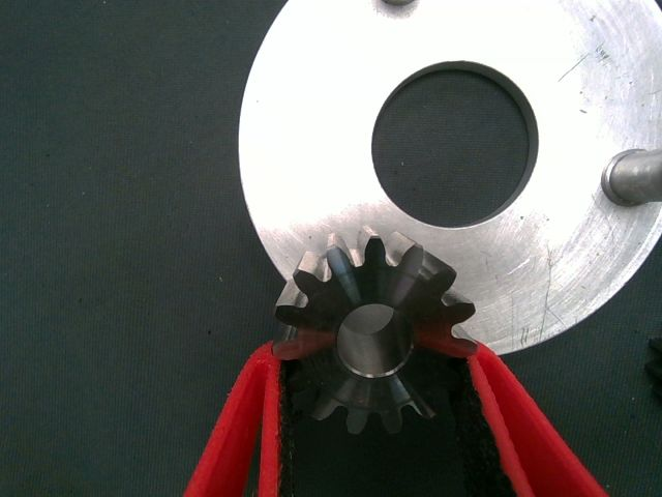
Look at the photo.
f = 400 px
distance from pixel [349, 289] to the planetary gear seen at [373, 341] is roughly 18 mm
From the camera's viewpoint, the closer of the silver disc seen at [299, 155] and the planetary gear seen at [373, 341] is the planetary gear.
By my estimate, pixel [424, 57] is 126 mm from the camera.
Along the camera's viewing axis, pixel [349, 289] is 78 mm out.
